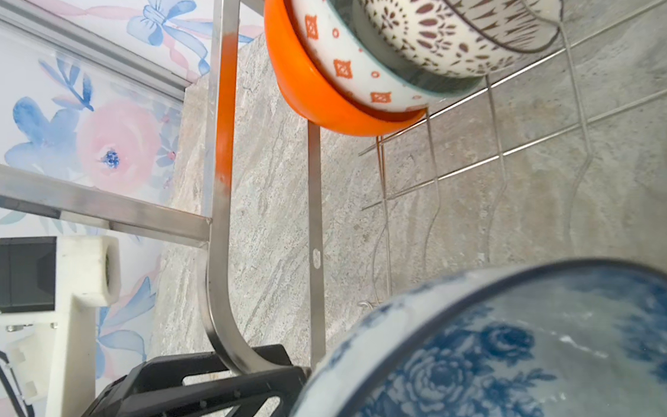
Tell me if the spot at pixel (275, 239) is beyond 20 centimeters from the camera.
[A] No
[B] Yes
B
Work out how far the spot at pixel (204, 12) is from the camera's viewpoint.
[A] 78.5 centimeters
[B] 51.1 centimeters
B
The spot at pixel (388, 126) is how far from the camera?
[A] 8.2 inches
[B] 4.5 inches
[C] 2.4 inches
A
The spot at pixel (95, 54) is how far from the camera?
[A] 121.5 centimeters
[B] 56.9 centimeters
B
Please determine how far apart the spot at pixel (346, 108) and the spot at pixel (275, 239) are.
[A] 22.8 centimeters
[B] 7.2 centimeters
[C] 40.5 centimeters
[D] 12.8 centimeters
A
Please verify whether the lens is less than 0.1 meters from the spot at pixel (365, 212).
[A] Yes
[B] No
B
